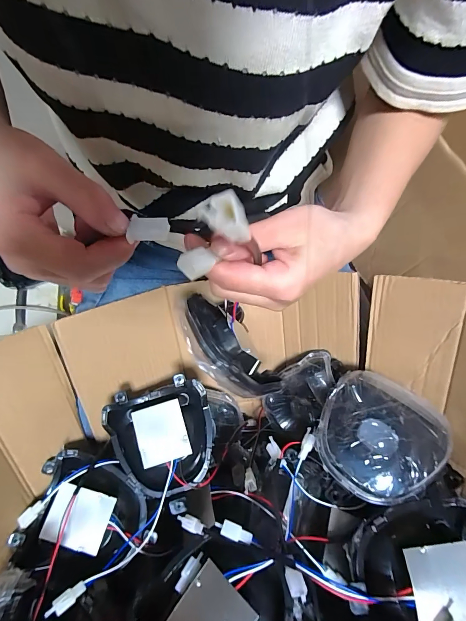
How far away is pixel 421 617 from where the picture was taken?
0.268 meters

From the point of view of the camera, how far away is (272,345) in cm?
49.4

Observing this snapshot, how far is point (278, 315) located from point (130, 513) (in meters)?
0.327

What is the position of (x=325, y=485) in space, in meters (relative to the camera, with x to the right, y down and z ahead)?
(0.103, 0.197, 0.353)

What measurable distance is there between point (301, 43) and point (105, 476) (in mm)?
458

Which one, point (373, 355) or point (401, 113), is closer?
point (401, 113)

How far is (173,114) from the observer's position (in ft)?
0.689

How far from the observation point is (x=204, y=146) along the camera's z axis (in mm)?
225

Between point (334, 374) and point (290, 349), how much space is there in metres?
0.077

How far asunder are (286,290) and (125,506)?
36.6 cm

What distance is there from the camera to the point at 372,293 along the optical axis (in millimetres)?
388

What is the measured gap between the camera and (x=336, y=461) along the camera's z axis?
334mm

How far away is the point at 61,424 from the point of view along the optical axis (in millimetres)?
399

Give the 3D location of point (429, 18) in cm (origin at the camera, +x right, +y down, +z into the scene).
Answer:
(11.4, -17.0, 20.4)

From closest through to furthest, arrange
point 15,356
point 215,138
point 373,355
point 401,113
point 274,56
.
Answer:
point 274,56 → point 215,138 → point 401,113 → point 15,356 → point 373,355

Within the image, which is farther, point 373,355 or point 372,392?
point 373,355

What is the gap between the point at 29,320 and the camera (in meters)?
0.677

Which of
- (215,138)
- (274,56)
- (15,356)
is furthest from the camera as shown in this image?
(15,356)

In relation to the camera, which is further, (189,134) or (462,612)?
(462,612)

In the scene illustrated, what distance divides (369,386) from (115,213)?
339mm

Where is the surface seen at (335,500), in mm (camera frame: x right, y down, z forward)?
(111, 209, 344)

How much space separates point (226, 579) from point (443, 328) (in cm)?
33.3

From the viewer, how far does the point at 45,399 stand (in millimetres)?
383
